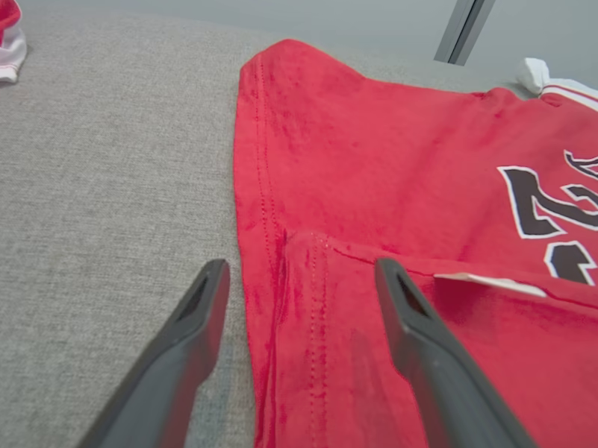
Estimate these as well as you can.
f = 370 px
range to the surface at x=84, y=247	14.4 centimetres
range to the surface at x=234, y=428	11.4 centimetres
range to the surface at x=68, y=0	55.7 centimetres
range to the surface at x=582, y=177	22.1 centimetres
